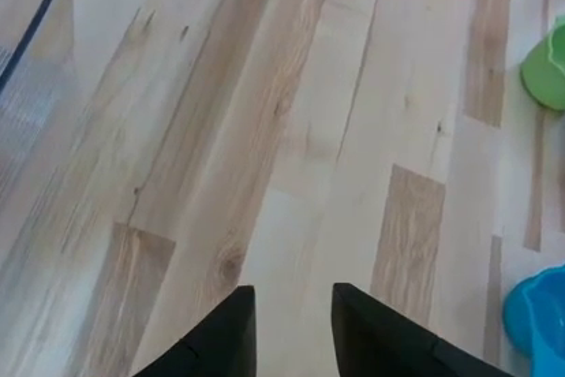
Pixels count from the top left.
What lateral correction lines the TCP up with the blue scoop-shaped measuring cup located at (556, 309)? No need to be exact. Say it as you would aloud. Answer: two hundred twelve millimetres right
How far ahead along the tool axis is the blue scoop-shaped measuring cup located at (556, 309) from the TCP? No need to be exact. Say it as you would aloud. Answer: one hundred eighty-six millimetres
